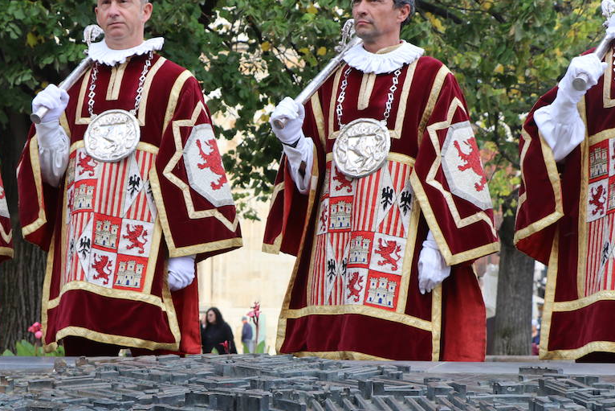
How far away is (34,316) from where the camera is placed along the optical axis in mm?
9785

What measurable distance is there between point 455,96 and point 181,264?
1.66 meters

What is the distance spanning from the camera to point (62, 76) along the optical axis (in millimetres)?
9599

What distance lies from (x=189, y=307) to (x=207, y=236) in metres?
0.47

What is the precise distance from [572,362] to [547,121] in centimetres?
140

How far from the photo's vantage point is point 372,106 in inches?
264

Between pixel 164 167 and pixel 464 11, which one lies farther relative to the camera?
pixel 464 11

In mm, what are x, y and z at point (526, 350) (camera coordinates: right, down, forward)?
(2589, 1713, 15438)

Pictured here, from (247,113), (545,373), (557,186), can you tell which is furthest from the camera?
(247,113)

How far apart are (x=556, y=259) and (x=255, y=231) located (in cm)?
2641

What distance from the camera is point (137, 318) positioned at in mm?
6595

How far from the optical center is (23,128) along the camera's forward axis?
9.80 meters

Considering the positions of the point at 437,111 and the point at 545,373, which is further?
the point at 437,111

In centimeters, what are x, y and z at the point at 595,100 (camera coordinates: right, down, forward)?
(138, -50, 630)

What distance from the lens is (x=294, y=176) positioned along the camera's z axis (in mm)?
6738

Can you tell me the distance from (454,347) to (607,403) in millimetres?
3350

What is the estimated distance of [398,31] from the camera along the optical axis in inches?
273

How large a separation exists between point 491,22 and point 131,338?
4905 mm

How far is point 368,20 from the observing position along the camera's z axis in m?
6.83

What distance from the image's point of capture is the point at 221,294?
32.4 m

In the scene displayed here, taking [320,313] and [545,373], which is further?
[320,313]

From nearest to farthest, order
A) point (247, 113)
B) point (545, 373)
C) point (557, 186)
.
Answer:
point (545, 373), point (557, 186), point (247, 113)

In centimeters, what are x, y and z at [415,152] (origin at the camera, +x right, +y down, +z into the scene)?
(55, -27, 664)
